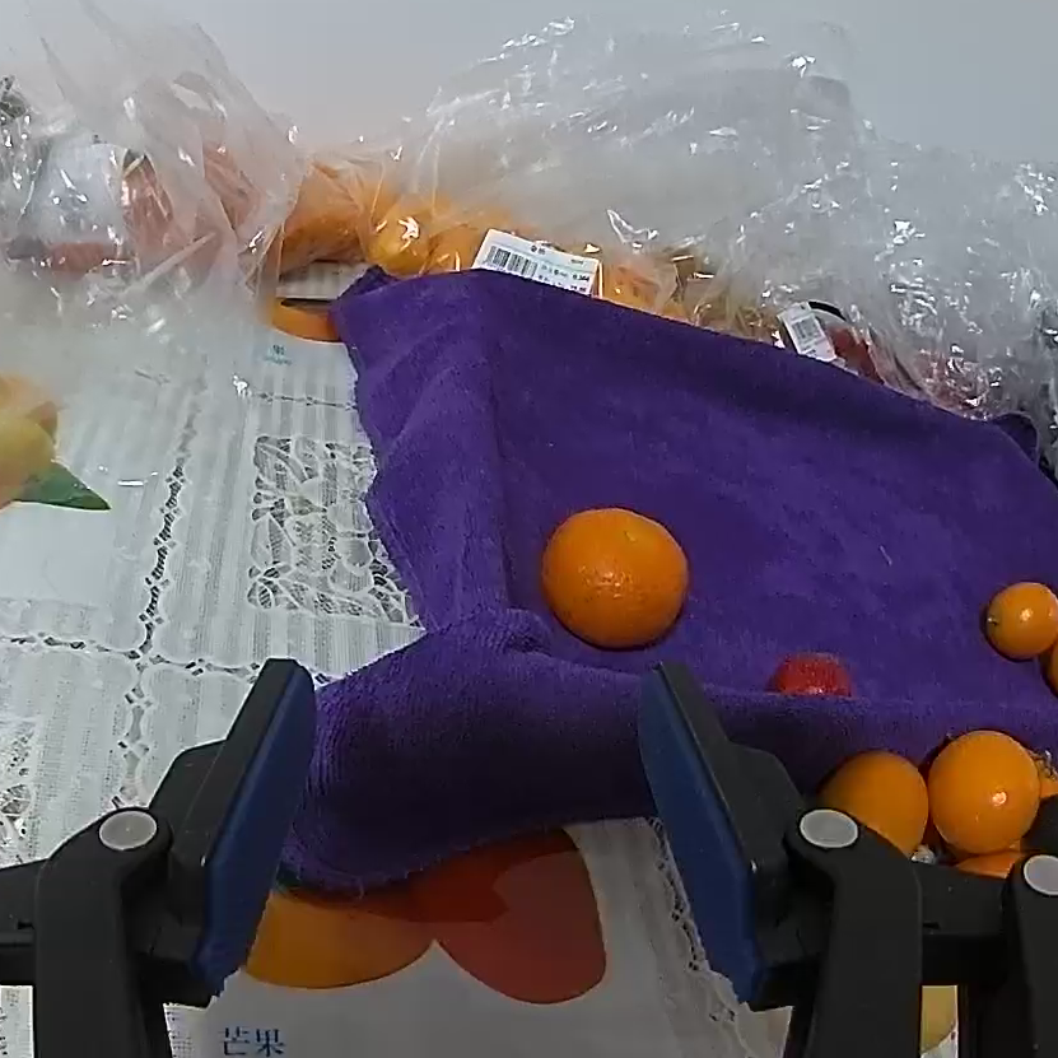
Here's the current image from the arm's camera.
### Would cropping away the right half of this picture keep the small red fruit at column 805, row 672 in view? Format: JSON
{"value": "no"}

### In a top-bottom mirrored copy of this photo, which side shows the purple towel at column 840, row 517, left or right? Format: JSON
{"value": "right"}

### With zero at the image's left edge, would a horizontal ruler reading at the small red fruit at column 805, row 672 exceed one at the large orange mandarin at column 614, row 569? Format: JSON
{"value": "yes"}

